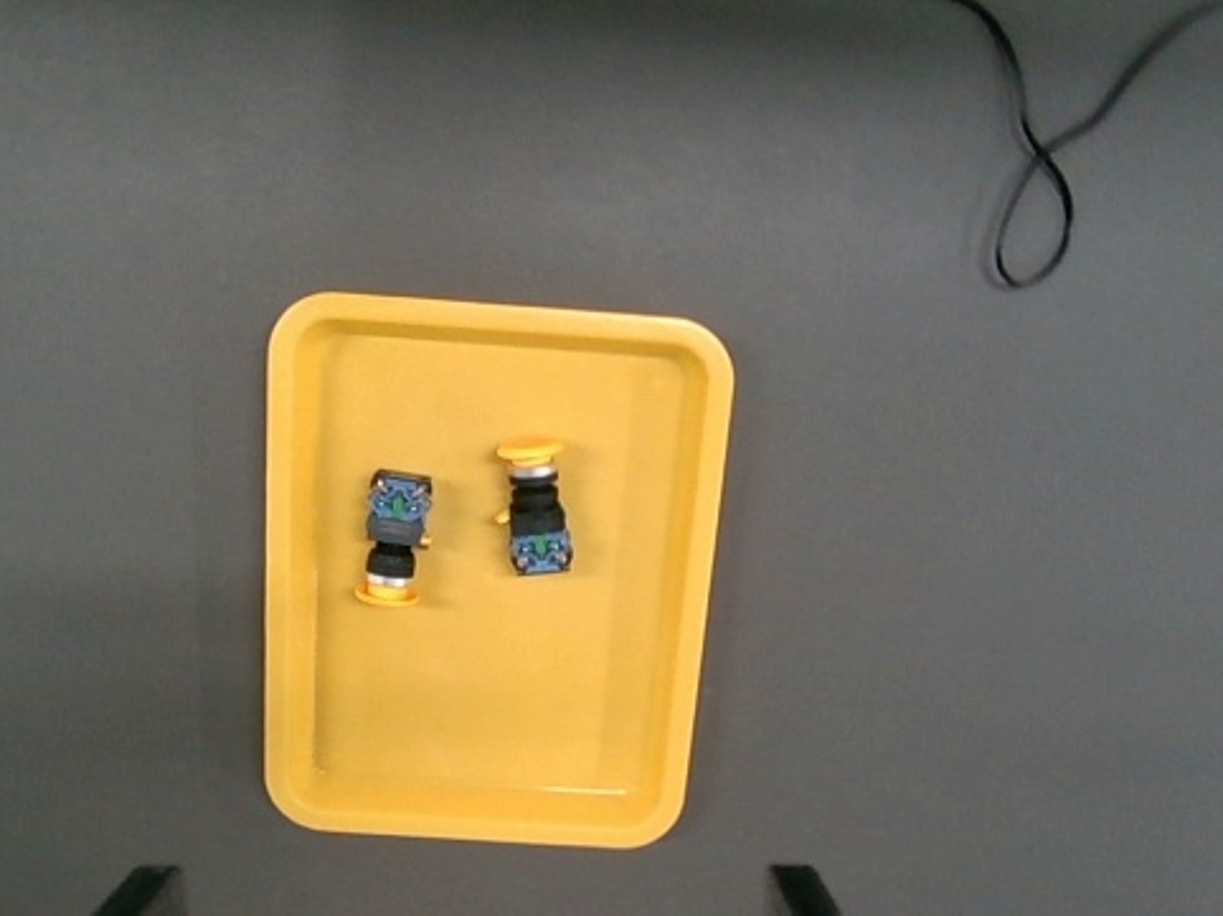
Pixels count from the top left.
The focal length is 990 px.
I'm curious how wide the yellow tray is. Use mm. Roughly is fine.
Around 266 millimeters

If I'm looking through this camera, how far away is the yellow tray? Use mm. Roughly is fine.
Around 637 millimeters

